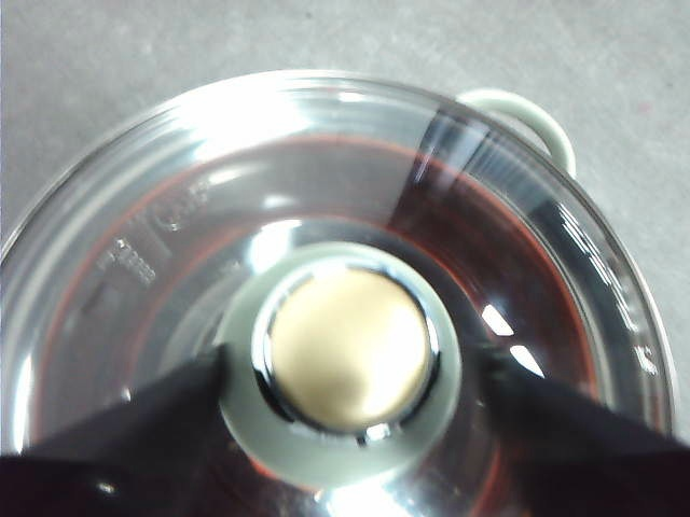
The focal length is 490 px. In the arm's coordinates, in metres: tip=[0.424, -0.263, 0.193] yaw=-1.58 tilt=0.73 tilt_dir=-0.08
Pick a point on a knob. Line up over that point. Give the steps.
Knob: pixel (345, 361)
Where the gripper would land: (352, 357)
Gap right in the picture ≈ -0.003 m
Gap up in the picture ≈ -0.003 m
Picture right, in the arm's axes = (cos(yaw), sin(yaw)) = (cos(-1.58), sin(-1.58)) = (-0.009, -1.000)
Picture up, in the arm's axes = (-sin(yaw), cos(yaw)) = (1.000, -0.009)
Move = gap right · picture right + gap up · picture up = -0.003 · (-0.009, -1.000) + (-0.003) · (1.000, -0.009) = (-0.003, 0.003) m
Goal = tip + move = (0.424, -0.263) + (-0.003, 0.003) = (0.421, -0.260) m
Distance to move = √((-0.003)² + 0.003²) = 0.004 m
Lined up before moving (within 0.02 m)? 0.004 < 0.02, so yes
